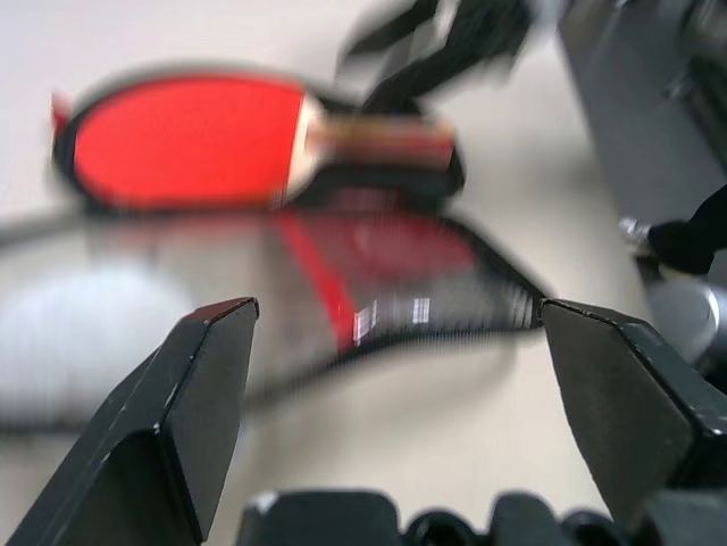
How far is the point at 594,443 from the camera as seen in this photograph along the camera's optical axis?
8.0cm

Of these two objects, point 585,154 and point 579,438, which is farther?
point 585,154

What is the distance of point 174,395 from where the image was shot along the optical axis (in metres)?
0.062

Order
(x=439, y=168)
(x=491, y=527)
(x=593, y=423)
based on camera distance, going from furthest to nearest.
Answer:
(x=439, y=168)
(x=593, y=423)
(x=491, y=527)

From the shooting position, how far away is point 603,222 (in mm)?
282

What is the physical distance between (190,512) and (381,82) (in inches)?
9.30

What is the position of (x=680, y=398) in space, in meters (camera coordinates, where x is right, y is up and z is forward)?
(0.044, -0.017, 0.061)

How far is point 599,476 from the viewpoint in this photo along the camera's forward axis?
78mm

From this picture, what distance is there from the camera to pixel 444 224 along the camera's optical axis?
0.250 m

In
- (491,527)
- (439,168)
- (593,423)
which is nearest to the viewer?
(491,527)

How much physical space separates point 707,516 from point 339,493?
0.142 feet

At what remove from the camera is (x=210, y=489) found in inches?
2.75

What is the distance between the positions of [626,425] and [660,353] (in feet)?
0.042

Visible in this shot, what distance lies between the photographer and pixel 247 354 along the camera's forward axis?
9.6 centimetres

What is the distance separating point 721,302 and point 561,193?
0.205 metres

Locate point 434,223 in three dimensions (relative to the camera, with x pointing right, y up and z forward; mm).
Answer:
(40, 29, 250)

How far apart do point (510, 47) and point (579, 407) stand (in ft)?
0.626

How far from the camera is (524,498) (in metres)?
0.059

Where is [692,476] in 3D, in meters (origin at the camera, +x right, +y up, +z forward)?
(0.045, -0.027, 0.060)

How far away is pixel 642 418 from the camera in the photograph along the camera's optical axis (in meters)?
0.067

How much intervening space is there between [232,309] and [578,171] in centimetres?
29.6
